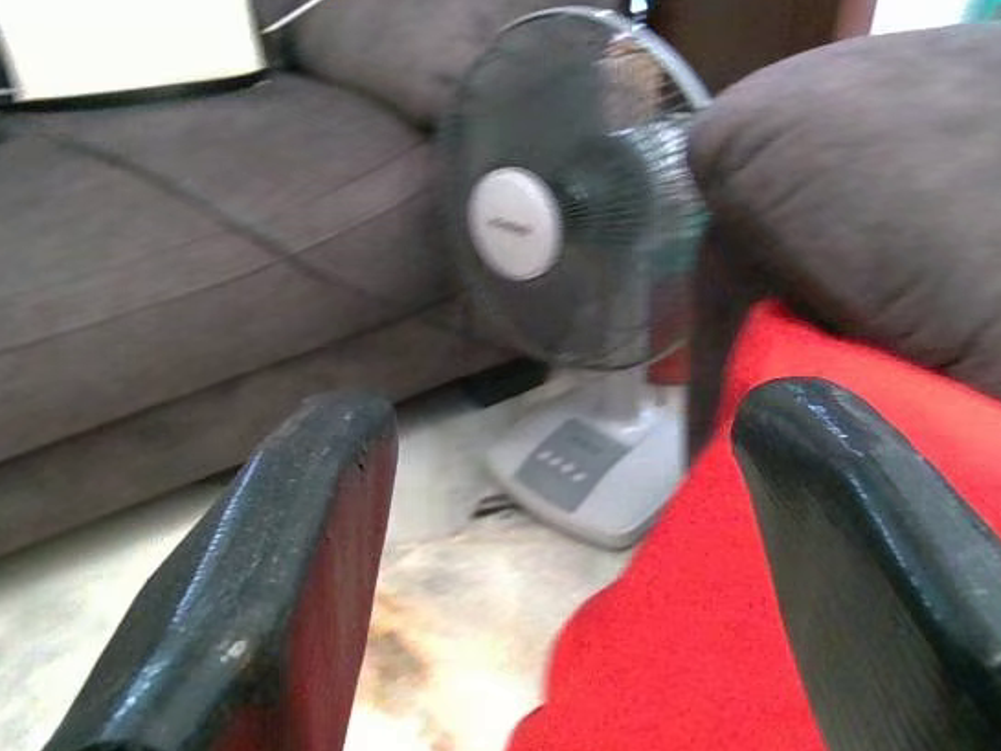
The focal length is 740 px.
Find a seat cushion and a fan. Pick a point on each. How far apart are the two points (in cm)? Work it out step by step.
Seat cushion: pixel (129, 257), depth ~ 70.4 cm
Fan: pixel (577, 212), depth ~ 65.6 cm
Difference in the image plane ~ 42.5 cm
Depth difference = 70.4 - 65.6 = 4.8 cm
Total distance = sqrt(difference in the image plane**2 + depth difference**2) = sqrt(42.5**2 + 4.8**2) = 42.8 cm
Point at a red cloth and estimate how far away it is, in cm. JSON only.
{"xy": [674, 715], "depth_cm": 38.9}
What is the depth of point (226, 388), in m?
0.83
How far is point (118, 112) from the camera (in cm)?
82.5
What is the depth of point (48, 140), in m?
0.76
